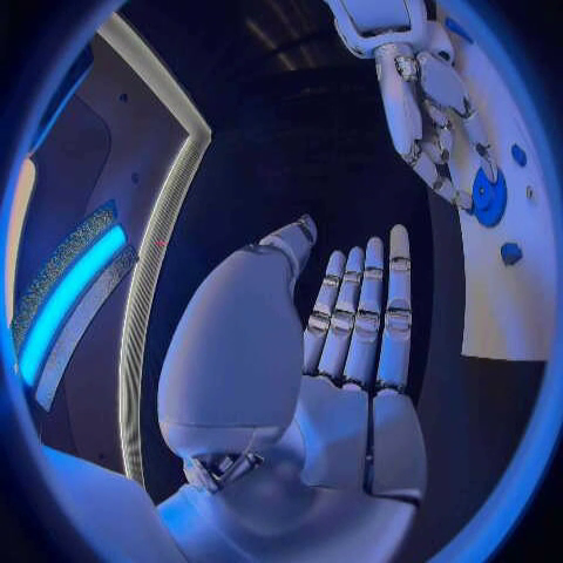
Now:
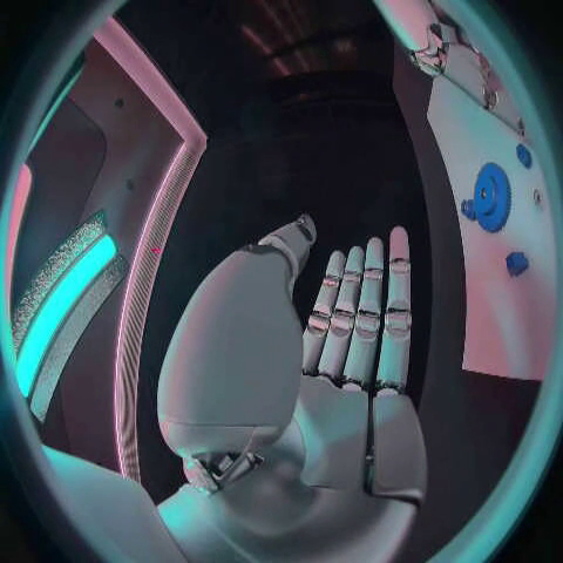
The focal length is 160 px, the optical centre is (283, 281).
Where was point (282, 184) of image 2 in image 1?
[287, 180]
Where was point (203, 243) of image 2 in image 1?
[208, 236]
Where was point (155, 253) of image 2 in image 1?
[160, 247]
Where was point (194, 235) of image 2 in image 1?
[198, 228]
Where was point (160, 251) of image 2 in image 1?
[164, 244]
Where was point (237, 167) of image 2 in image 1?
[242, 161]
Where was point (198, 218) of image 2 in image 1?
[203, 212]
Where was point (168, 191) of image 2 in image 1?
[172, 185]
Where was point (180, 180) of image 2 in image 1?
[184, 174]
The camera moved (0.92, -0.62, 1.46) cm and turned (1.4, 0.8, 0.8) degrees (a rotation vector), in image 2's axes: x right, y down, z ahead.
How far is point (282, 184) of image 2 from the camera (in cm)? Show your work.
Same point in image 1: (287, 180)
Lens distortion: too large to triangulate
Estimated depth ≈ 75.2 cm
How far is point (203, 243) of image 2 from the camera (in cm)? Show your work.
Same point in image 1: (208, 236)
Lens distortion: too large to triangulate
Estimated depth ≈ 88.6 cm
